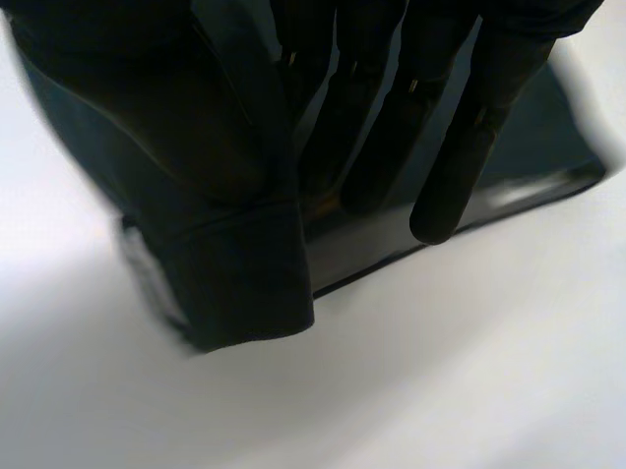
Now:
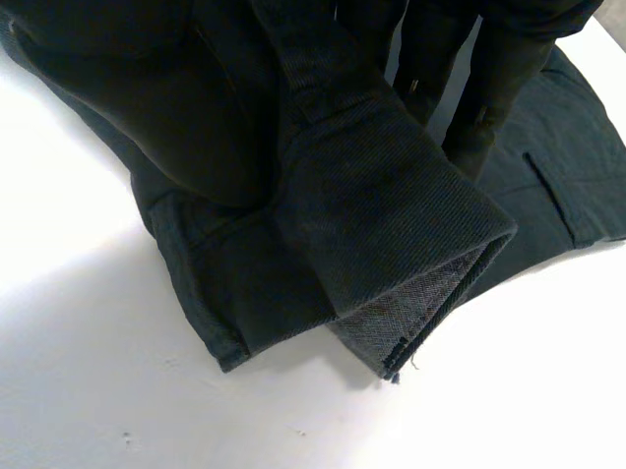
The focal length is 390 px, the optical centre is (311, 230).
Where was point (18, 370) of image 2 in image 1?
[41, 336]
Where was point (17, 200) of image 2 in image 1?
[46, 213]
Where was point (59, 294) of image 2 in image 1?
[71, 285]
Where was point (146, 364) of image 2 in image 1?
[128, 341]
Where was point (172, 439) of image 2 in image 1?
[142, 396]
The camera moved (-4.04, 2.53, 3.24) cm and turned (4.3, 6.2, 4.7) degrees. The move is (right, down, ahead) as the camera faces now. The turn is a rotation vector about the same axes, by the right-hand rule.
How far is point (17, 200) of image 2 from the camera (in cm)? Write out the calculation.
In image 1: (46, 213)
Lens distortion: small
With the camera's turn undone = (46, 213) rotated by (-4.3, -6.2, -4.7) degrees = (-21, 268)
Parallax in y = 268 − 200 = 68 px
Pixels from centre = 268 − 230 = 38 px
Depth = (focal length × move down − pixels from centre × move ahead) ÷ parallax = (390 × 2.53 − 38 × 3.24) ÷ 68 = (986.7 − 123.12) ÷ 68 = 863.58 ÷ 68 = 12.7 cm
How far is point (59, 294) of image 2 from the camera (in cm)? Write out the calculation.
In image 1: (71, 285)
Lens distortion: small
With the camera's turn undone = (71, 285) rotated by (-4.3, -6.2, -4.7) degrees = (11, 344)
Parallax in y = 344 − 294 = 50 px
Pixels from centre = 344 − 230 = 114 px
Depth = (focal length × move down − pixels from centre × move ahead) ÷ parallax = (390 × 2.53 − 114 × 3.24) ÷ 50 = (986.7 − 369.36) ÷ 50 = 617.34 ÷ 50 = 12.3 cm
